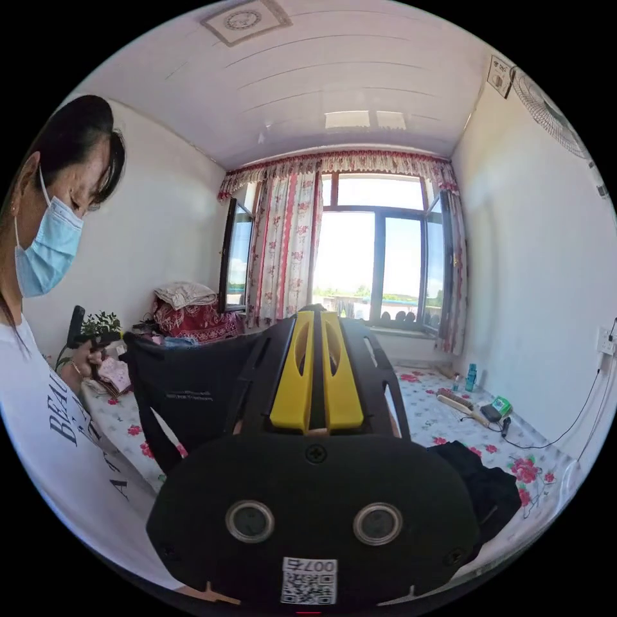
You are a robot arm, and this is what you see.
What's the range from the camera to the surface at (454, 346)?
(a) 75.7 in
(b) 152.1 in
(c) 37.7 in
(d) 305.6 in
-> a
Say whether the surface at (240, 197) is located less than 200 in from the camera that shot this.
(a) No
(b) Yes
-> b
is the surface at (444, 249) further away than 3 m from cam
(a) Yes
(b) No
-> b
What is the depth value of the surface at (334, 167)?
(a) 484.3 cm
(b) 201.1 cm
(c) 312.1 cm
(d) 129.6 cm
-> b
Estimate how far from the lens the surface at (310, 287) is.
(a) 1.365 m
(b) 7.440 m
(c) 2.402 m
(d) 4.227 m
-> c
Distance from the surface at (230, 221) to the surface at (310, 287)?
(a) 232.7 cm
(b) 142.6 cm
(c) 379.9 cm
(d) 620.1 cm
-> b
